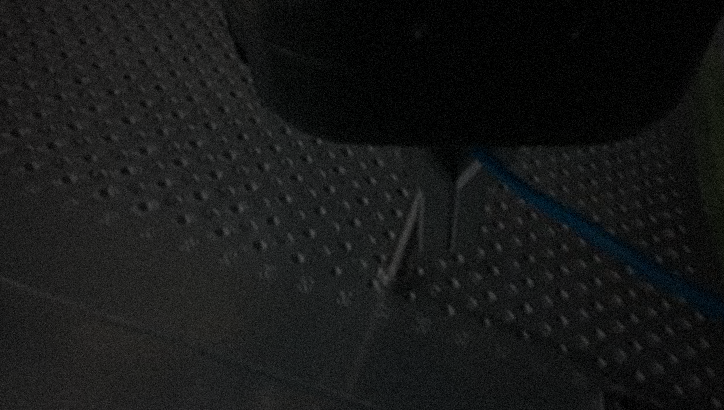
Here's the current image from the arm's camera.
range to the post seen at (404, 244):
0.348 m.
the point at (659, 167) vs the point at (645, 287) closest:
The point at (645, 287).
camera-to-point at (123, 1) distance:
0.512 m.
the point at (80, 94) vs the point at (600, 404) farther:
The point at (80, 94).
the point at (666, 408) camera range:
0.340 m.
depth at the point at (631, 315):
0.385 m.
